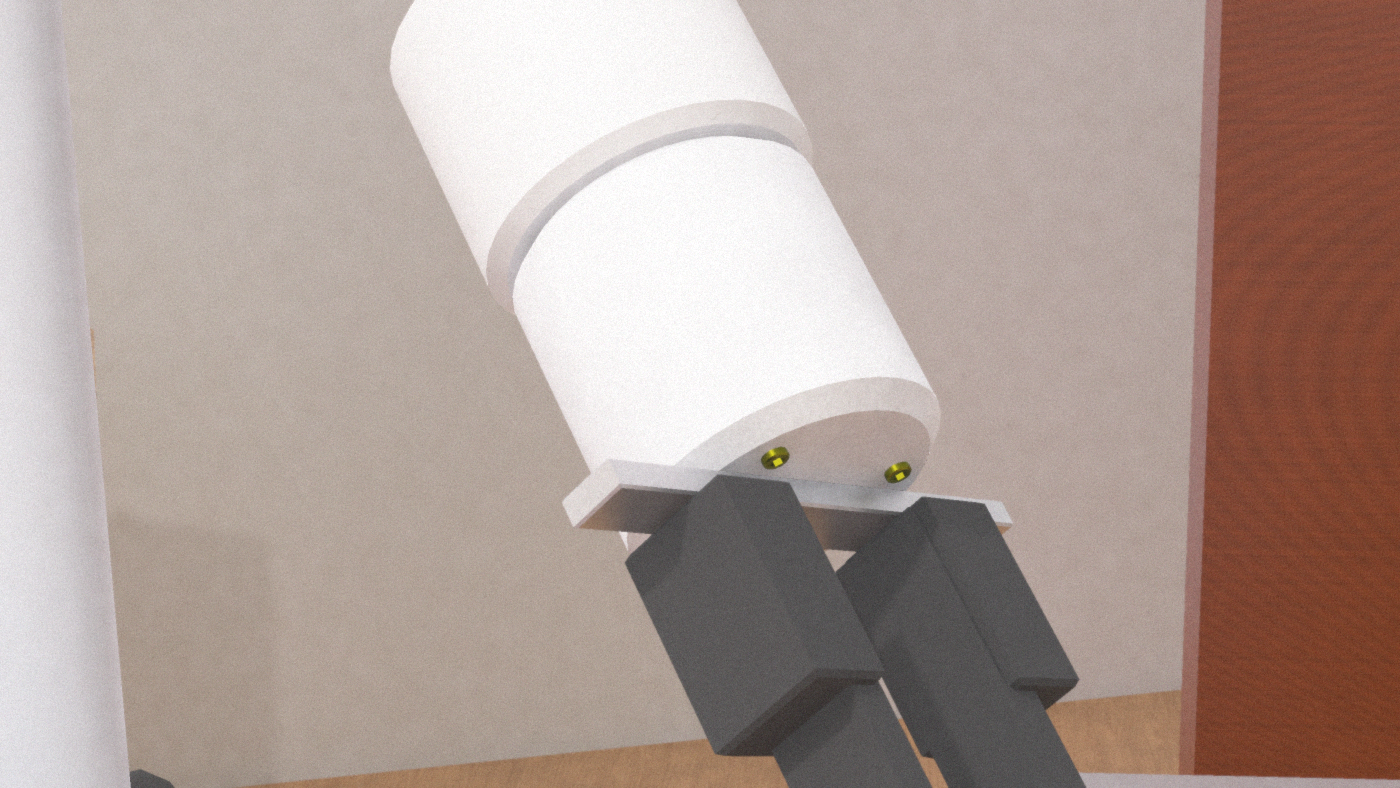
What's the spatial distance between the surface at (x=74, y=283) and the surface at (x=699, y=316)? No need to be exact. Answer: 24 cm
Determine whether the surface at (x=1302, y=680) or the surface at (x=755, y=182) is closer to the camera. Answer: the surface at (x=755, y=182)
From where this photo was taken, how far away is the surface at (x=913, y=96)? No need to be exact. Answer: 350 cm
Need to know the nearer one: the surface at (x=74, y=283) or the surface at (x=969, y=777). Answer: the surface at (x=969, y=777)
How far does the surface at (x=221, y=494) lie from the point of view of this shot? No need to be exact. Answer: 334 cm
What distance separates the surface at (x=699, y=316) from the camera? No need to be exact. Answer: 56 cm
